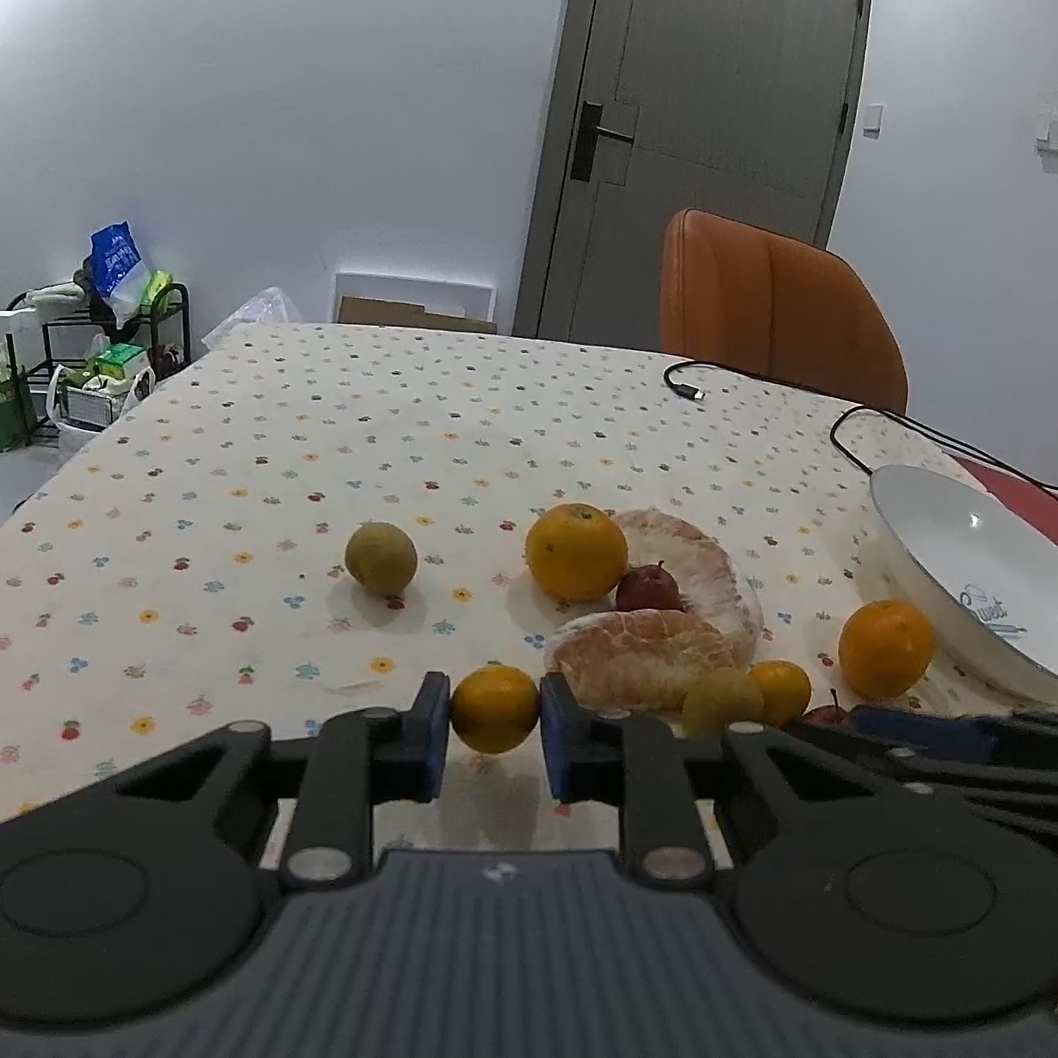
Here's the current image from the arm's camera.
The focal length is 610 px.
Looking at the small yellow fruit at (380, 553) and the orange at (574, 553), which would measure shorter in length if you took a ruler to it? the small yellow fruit
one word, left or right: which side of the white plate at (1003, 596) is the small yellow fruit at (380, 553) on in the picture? left
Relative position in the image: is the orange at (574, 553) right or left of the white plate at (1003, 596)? left
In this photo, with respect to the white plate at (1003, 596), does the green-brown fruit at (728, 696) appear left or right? left
